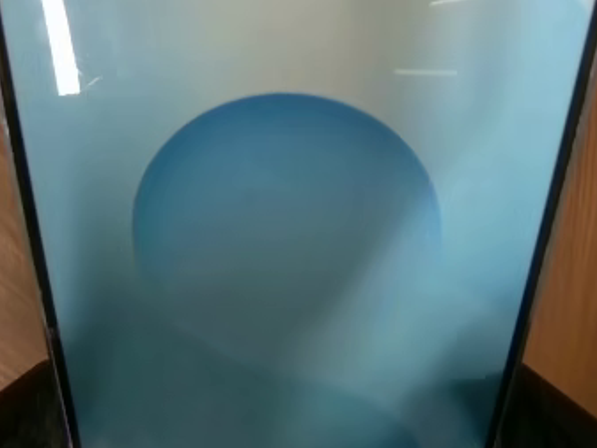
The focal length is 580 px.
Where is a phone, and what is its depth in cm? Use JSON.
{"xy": [293, 39], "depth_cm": 6.6}
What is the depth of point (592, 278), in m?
0.308
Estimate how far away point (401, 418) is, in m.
0.090
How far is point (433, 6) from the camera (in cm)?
6.5
